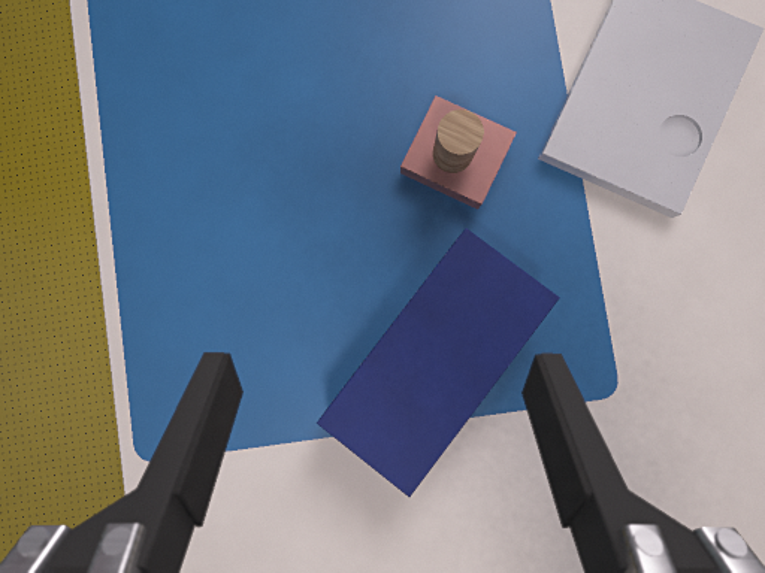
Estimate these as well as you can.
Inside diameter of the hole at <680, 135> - 3.4 cm
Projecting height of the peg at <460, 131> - 4.0 cm
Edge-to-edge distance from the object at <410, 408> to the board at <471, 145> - 2.9 cm
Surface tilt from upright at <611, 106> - 90°
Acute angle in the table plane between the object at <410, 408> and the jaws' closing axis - 53°
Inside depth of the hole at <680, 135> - 0.3 cm
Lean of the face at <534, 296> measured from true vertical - 90°
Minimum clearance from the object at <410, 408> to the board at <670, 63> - 9.3 cm
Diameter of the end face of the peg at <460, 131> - 3.2 cm
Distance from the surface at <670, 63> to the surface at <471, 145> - 19.0 cm
